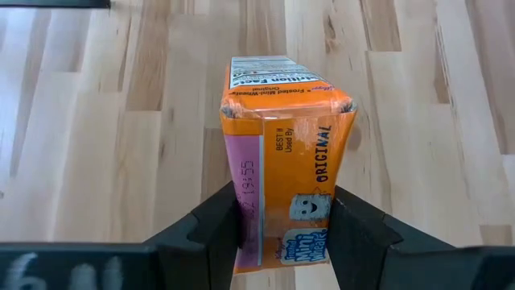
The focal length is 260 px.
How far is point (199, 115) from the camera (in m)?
0.270
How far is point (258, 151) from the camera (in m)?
0.079
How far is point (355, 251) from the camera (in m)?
0.073
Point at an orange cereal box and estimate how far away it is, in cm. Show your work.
Location: (286, 113)
Endpoints: (230, 165), (342, 154)
Size in pixels = sqrt((342 - 230)**2 + (165 - 154)**2) = 113 px
Physical size ~ 3.5 cm
Distance from the camera = focal length * physical size / size in pixels = 260 * 3.5 / 113 = 8.1 cm
